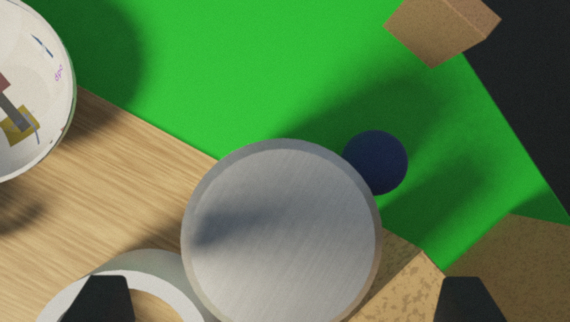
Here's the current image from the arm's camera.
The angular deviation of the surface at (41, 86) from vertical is 90 deg.
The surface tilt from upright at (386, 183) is 52 deg.
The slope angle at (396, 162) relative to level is 23 deg.
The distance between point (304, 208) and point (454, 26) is 13 cm.
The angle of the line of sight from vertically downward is 3 deg.
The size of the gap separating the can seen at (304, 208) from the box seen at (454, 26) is 10 cm.
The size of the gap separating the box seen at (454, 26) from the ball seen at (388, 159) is 6 cm.
